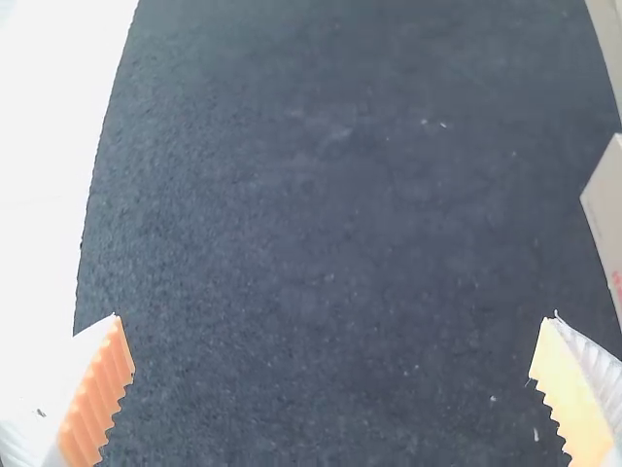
the depth at point column 492, row 113? Measure in inches.
Answer:
17.2 inches.
the depth at point column 174, row 439? Measure in inches.
Answer:
12.7 inches.
the depth at point column 341, row 287? Measure in inches.
Answer:
14.5 inches.
the depth at point column 402, row 261? Measure in inches.
Answer:
14.8 inches.
